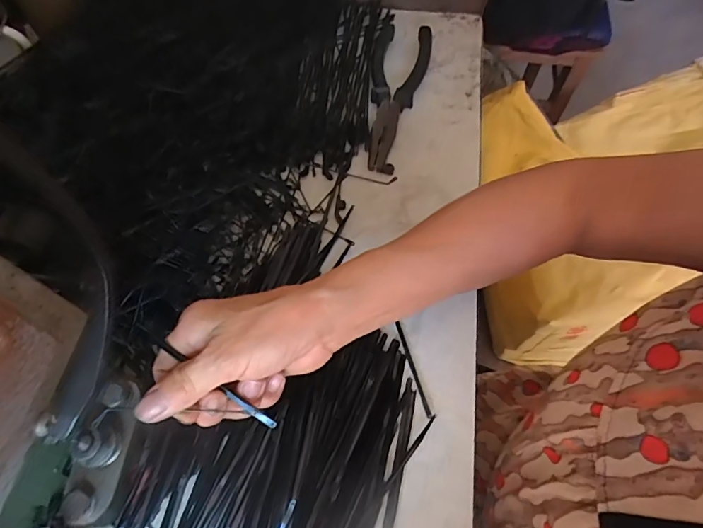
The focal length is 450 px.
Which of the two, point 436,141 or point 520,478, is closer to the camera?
point 520,478

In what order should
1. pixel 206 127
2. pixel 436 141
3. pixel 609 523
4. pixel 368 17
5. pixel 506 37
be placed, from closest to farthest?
pixel 609 523, pixel 206 127, pixel 436 141, pixel 368 17, pixel 506 37

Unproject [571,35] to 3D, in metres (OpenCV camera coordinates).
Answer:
(0.434, -0.450, 0.893)

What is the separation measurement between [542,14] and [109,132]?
0.888 metres

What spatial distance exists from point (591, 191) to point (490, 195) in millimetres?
62

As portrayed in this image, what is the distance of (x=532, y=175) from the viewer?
315mm

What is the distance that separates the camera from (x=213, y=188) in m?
0.359

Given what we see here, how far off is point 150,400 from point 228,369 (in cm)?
4.8

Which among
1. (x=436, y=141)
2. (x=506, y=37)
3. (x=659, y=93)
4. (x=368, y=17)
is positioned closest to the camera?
(x=436, y=141)

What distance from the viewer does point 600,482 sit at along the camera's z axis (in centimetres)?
22.2

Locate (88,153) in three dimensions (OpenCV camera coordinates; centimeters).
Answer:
(-19.8, -8.3, 34.2)

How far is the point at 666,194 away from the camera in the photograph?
0.835 feet

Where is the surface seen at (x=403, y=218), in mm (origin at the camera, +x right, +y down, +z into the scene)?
(45, -39, 389)

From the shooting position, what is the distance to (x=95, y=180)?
1.125 feet

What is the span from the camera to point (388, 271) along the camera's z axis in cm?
26.9

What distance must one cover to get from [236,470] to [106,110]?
300 mm

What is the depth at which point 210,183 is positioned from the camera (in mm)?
359

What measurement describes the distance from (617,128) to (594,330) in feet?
1.293

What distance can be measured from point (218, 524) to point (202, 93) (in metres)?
0.324

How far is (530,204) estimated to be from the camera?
297mm

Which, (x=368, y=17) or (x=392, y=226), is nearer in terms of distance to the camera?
(x=392, y=226)

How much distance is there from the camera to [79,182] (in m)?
0.339

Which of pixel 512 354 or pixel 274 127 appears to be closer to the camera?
pixel 274 127
